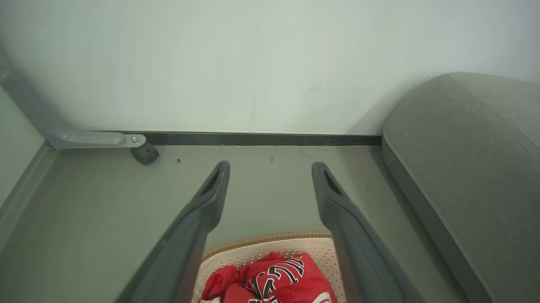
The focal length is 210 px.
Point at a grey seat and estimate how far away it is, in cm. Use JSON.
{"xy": [462, 131], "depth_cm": 40.1}
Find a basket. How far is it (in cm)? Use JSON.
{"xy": [291, 243], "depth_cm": 34.1}
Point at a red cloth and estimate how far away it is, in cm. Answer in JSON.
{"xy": [224, 278], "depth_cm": 31.9}
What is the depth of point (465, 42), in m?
0.474
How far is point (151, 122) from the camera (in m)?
0.517
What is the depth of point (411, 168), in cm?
50.5
